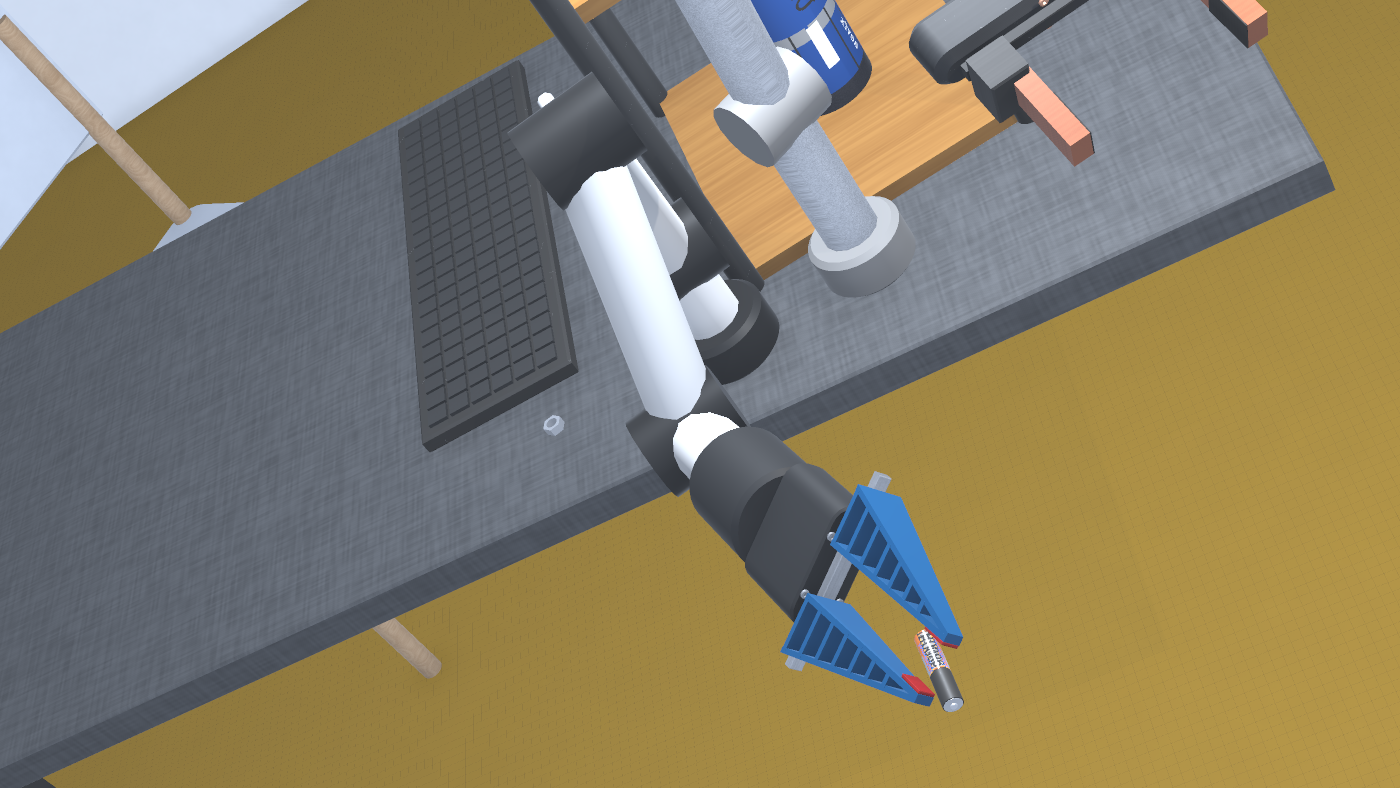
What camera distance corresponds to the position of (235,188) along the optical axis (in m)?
3.655

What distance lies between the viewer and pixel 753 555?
1054 millimetres

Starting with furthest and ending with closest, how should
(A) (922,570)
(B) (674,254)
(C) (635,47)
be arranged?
(C) (635,47) > (B) (674,254) > (A) (922,570)

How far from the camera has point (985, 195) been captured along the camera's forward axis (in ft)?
4.307

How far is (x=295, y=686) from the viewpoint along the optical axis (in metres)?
2.621

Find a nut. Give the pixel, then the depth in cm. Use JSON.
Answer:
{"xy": [553, 425], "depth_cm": 138.5}

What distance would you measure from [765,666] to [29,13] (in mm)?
2457

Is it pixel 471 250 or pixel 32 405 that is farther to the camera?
pixel 32 405

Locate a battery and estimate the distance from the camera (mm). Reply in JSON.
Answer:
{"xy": [939, 671], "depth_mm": 910}

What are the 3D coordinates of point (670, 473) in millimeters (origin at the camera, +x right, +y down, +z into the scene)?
(-18, 48, 1157)

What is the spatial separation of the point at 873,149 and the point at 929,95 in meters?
0.058

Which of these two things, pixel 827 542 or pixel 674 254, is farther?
pixel 674 254

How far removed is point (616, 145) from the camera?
1.102 metres

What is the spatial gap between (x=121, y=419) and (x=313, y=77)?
221.0 cm

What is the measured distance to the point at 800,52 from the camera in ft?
4.601

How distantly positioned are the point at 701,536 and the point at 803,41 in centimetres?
111.0

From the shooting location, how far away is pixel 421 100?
3.513m

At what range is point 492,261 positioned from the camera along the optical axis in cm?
153.2

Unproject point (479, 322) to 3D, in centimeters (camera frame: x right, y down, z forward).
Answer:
(-16.9, -5.5, 148.5)
